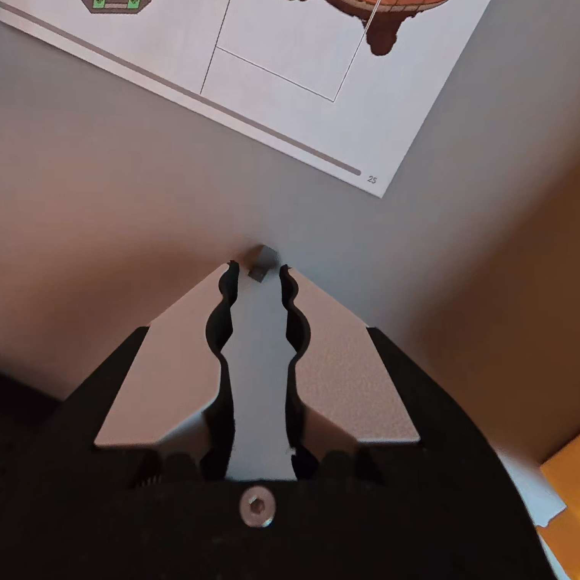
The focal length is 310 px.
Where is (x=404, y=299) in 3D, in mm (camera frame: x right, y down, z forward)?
(57, 5, 163)

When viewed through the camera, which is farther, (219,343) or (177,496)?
(219,343)

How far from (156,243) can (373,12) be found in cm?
13.9

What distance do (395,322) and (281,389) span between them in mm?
75

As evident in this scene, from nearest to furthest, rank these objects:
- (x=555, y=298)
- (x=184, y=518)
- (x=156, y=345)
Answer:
(x=184, y=518)
(x=156, y=345)
(x=555, y=298)

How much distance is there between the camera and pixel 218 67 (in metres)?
0.134

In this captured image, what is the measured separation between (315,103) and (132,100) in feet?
0.279

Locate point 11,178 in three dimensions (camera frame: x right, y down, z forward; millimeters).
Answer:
(-147, -59, 150)

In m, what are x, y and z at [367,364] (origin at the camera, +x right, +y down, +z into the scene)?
(0.020, 0.020, 0.084)

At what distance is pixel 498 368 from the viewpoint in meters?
0.173

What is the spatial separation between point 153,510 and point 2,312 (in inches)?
7.89

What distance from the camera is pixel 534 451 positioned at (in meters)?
0.187

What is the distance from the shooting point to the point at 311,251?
15.8cm

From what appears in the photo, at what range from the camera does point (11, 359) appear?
0.602 feet

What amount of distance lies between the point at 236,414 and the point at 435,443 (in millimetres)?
146

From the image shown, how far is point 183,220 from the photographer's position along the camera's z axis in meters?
0.155

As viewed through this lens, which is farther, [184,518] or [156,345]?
[156,345]

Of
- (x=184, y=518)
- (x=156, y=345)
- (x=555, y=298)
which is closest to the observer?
(x=184, y=518)

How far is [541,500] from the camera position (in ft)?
0.645

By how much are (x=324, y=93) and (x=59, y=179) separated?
138 mm

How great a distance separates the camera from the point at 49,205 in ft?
0.506

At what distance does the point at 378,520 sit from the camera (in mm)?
50
